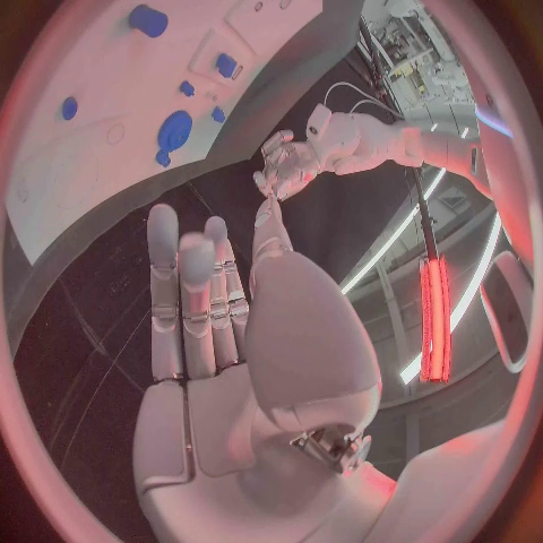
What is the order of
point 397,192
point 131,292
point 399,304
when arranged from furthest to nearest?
point 399,304, point 397,192, point 131,292

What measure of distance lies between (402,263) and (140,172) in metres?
3.822

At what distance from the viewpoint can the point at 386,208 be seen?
1029 millimetres

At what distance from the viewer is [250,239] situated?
103.5 centimetres

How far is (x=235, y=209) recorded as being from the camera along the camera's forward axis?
963mm

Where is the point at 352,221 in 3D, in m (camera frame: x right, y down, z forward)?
(0.665, -0.312, 1.052)

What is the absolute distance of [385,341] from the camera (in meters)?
2.089

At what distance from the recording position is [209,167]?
0.402 meters

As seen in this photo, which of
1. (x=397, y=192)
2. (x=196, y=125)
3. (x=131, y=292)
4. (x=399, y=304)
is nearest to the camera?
(x=196, y=125)

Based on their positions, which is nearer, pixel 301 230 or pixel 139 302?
pixel 139 302

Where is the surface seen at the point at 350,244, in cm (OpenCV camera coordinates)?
(67.6, -17.2, 112.3)

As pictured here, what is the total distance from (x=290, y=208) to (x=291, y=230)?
0.120 m

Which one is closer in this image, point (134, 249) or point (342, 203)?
point (134, 249)

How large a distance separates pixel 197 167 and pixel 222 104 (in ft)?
0.519

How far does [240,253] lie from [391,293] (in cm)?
246.5

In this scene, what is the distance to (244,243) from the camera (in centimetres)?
104.7

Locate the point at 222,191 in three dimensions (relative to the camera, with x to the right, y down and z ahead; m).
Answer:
(-0.286, -0.413, 0.914)

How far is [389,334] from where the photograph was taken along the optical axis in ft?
6.915

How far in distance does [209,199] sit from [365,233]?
47.92 inches

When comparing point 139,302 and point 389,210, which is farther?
point 389,210

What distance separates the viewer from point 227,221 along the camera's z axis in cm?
98.0

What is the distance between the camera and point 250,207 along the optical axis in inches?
38.06

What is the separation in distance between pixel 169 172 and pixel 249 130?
0.981 feet
